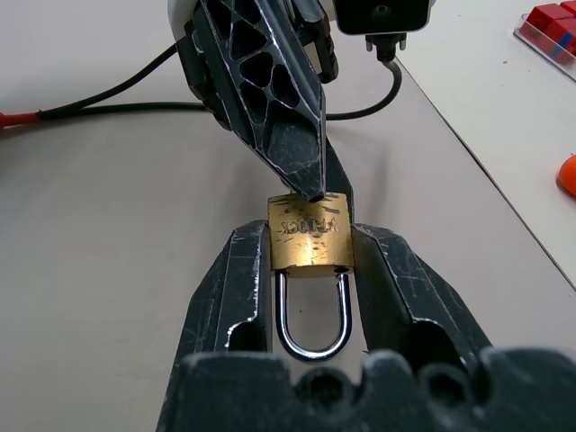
Prompt: The point at 406,277: more than 100 mm from the lens or not?
A) Yes B) No
Response: B

Prompt: Estimate the distance from the camera to the point at 375,152.
A) 481 mm B) 246 mm
Response: B

Prompt: Report the depth value at the point at 148,243.
A) 838 mm B) 407 mm C) 198 mm D) 1725 mm
Response: C

Prompt: Measure how much further back the point at 95,111 is relative to the point at 225,34.
A) 139 mm B) 270 mm C) 1026 mm D) 527 mm
Response: A

